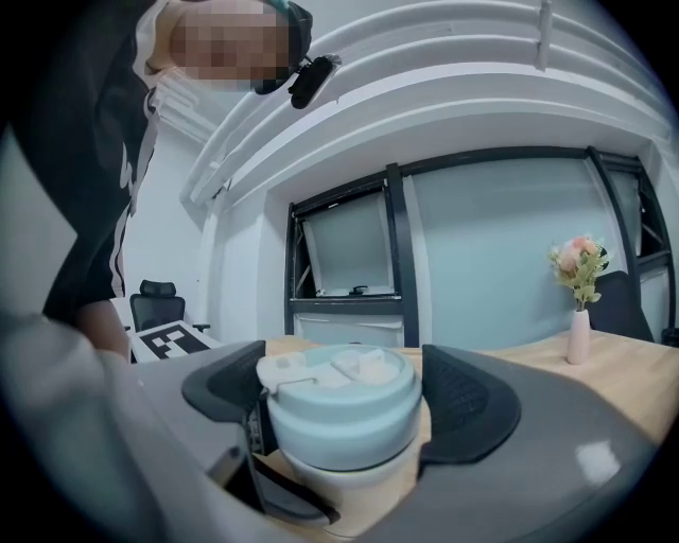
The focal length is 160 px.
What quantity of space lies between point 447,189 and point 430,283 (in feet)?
2.054

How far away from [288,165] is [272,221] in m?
0.482

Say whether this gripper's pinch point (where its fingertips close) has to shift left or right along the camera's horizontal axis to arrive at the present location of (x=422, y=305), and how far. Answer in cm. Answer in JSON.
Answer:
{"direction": "right", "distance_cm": 47.5}

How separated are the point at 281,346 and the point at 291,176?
110.4 centimetres

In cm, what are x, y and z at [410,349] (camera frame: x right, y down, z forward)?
(27.5, 32.2, 57.5)

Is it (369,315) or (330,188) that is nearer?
(369,315)

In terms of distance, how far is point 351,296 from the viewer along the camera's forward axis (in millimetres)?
1308

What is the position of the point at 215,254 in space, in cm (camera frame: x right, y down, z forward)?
(-129.0, -16.2, 138.9)

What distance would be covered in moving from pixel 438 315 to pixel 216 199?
7.036 feet

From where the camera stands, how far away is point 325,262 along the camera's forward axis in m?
1.452

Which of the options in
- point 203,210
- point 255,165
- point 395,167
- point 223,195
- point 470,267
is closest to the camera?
point 470,267

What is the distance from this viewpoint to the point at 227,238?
1.486m

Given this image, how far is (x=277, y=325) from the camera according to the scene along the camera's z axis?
1.163 metres

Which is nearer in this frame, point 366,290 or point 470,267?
point 470,267

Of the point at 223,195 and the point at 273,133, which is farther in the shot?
the point at 223,195

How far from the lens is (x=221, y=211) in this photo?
1361 millimetres

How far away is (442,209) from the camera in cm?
86.9

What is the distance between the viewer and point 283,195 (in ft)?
4.139

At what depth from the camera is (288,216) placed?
137.4 cm

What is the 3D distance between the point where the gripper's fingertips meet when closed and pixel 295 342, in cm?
73.0

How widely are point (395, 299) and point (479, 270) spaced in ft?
1.686

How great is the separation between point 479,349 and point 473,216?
771 millimetres

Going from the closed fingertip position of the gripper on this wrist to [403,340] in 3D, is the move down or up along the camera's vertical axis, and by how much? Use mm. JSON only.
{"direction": "down", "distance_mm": 368}

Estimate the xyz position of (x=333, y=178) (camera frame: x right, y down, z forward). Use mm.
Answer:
(-60, -685, 1103)

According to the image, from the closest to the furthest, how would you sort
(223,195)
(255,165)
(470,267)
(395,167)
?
(470,267) < (395,167) < (255,165) < (223,195)

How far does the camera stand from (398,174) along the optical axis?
0.929 metres

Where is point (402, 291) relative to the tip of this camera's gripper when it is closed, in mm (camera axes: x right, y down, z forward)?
(336, 63, 720)
